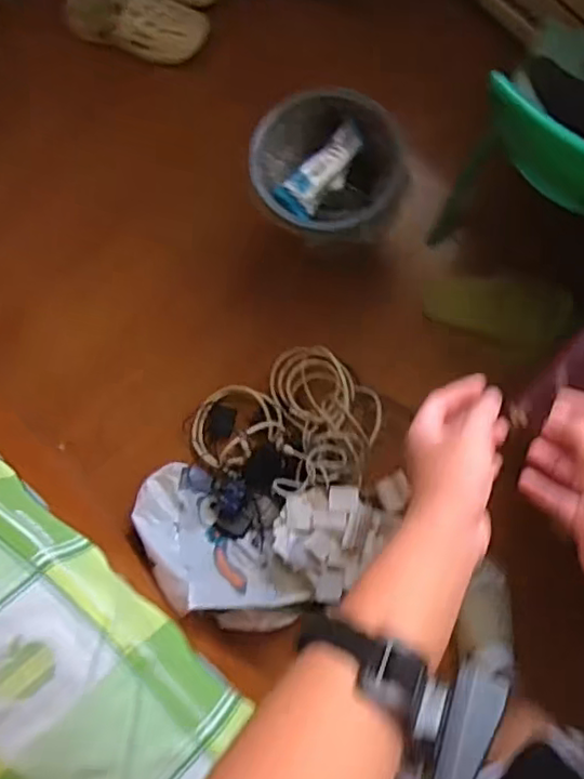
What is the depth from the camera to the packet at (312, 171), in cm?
106.6
